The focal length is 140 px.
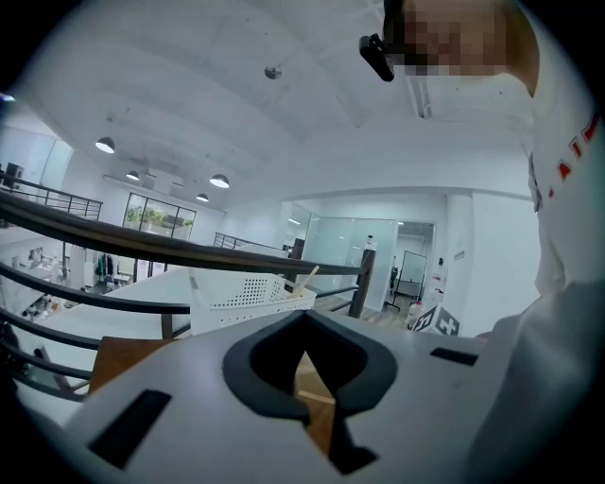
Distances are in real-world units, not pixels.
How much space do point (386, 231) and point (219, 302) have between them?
3864 millimetres

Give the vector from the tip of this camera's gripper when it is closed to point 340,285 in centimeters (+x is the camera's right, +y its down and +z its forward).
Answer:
(110.3, 123.1, 386.6)

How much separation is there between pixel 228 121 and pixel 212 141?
39.52 inches

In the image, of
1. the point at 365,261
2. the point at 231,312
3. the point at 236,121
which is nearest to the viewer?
the point at 231,312

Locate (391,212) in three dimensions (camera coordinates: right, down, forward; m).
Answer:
(2.325, -0.747, 3.340)

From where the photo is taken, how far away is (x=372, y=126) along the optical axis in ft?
6.469

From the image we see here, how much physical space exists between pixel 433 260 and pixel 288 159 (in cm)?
416.6

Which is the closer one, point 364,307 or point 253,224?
point 364,307

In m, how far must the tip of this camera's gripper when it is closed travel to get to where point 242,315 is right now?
0.230

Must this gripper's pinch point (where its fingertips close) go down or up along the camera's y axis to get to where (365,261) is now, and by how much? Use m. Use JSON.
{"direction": "down", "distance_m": 0.222}

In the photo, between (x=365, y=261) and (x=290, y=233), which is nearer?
(x=365, y=261)

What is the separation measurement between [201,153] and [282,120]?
9.942ft

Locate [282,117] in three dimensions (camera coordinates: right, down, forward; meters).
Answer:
(-0.429, -2.612, 2.463)

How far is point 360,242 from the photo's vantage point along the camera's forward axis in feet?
12.483

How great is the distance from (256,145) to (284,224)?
7.656 feet

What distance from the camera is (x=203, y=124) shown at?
2.528m

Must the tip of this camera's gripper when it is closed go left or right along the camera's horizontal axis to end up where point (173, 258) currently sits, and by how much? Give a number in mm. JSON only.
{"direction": "left", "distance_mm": 401}

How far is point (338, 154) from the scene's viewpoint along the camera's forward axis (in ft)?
7.764

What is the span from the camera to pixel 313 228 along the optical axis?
481.5 cm

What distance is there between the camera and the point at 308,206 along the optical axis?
14.307 ft

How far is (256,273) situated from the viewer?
59.0cm

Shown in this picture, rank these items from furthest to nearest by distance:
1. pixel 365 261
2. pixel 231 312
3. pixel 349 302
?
pixel 365 261 → pixel 349 302 → pixel 231 312

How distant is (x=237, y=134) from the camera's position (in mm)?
2982

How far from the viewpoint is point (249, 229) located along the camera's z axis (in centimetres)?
457.4

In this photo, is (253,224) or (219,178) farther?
(253,224)

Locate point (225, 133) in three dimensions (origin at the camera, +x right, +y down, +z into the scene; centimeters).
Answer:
(-199.3, -278.0, 293.1)

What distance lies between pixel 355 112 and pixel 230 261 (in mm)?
3099
